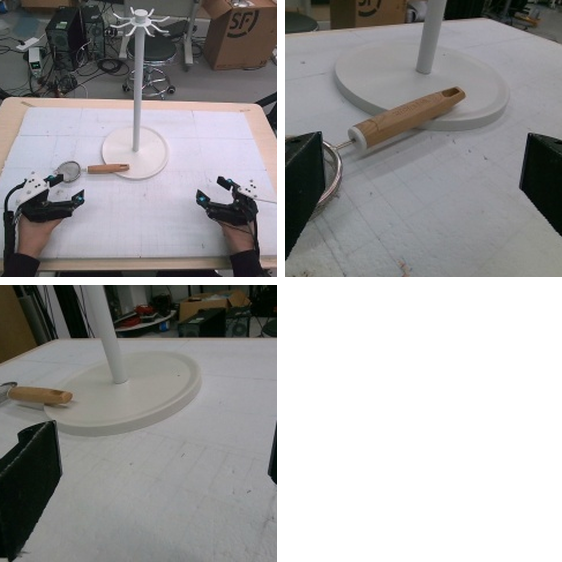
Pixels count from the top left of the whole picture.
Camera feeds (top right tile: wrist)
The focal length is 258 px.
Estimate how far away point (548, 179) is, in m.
0.085
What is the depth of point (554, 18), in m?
4.159
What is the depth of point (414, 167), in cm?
20.0
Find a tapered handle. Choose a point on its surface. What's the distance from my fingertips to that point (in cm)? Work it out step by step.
Where the fingertips would meet: at (420, 152), depth ≈ 11.4 cm
Tapered handle: at (408, 114), depth ≈ 20.9 cm
Ahead = object depth - fingertip depth = 20.9 - 11.4 = 9.5 cm
Right of the fingertips ≈ -0.2 cm
Down from the fingertips ≈ -2.4 cm
Straight-line distance = sqrt(ahead^2 + right^2 + down^2) = sqrt(9.5^2 + (-0.2)^2 + (-2.4)^2) = 9.8 cm
